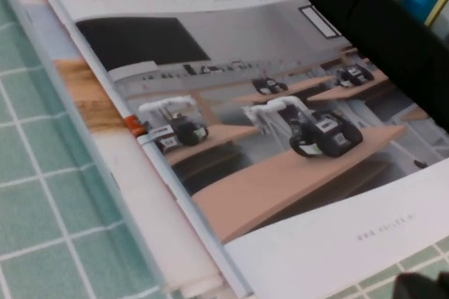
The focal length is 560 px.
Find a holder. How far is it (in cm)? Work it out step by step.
Location: (397, 37)
Endpoints: (380, 68), (422, 23)
Size in pixels = sqrt((422 - 380)^2 + (68 - 23)^2) = 62 px
True size ≈ 5.1 cm
Distance from the camera = focal length * true size / size in pixels = 560 * 5.1 / 62 = 46.1 cm
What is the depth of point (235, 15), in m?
0.459
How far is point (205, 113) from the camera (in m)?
0.368
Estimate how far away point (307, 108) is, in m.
0.399
